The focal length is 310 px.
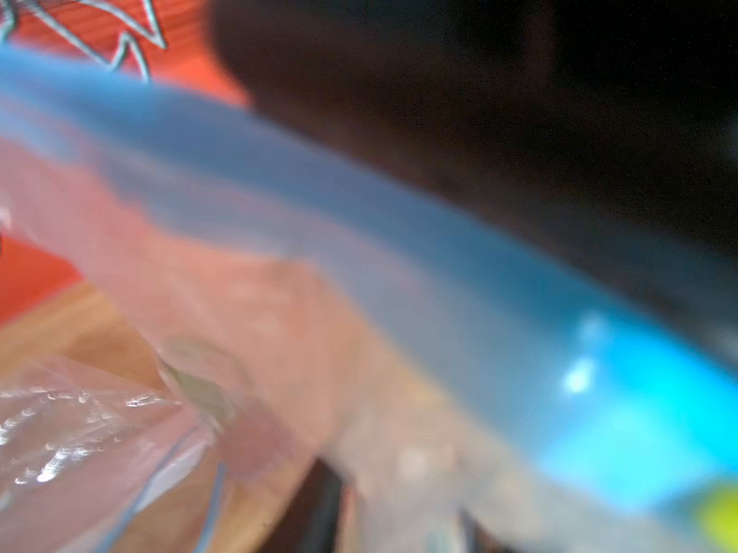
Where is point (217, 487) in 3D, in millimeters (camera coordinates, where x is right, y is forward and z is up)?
(-137, 304, -181)

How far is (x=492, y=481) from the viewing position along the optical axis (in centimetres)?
19.6

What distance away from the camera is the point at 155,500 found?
305mm

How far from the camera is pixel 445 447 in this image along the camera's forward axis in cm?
19.7

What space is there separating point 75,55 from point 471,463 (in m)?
0.507

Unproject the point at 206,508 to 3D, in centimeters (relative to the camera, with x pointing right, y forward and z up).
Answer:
(-14.3, 29.7, -19.3)

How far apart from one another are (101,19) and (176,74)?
0.242 feet

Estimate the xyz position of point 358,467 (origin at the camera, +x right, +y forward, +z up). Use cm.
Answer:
(-0.7, 25.7, -14.5)

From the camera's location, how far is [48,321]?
425 millimetres

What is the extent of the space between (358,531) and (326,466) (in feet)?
0.407

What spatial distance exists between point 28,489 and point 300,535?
424 millimetres

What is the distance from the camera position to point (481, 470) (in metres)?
0.199

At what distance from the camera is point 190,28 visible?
1.241 ft

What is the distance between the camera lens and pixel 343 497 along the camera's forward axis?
0.074 meters

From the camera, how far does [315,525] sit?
0.210 ft

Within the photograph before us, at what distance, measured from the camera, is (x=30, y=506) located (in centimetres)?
31.8
